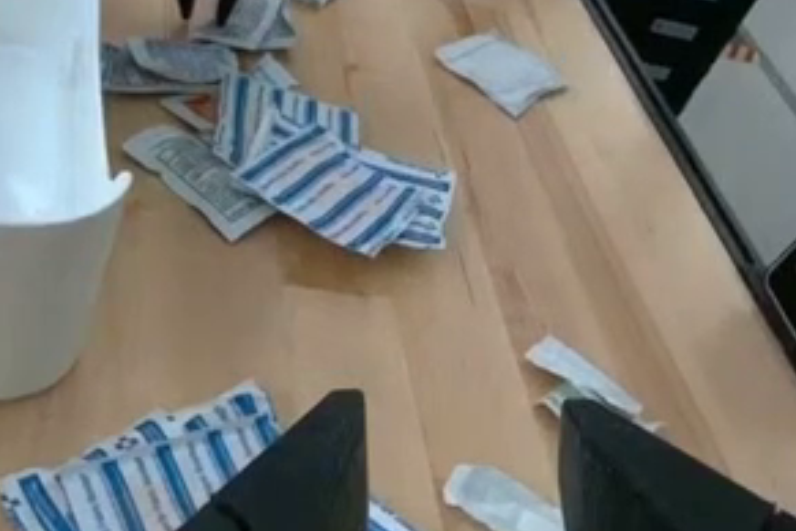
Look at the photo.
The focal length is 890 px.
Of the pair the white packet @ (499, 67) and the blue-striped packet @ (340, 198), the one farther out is the white packet.
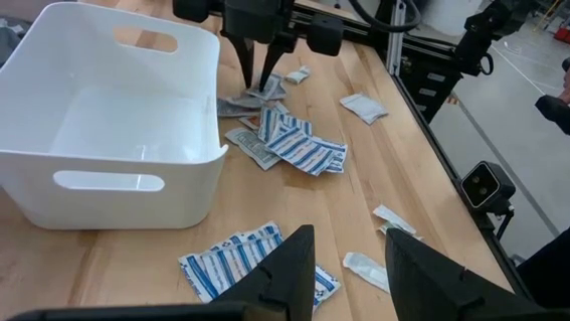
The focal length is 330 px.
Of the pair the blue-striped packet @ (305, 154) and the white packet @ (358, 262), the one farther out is the blue-striped packet.
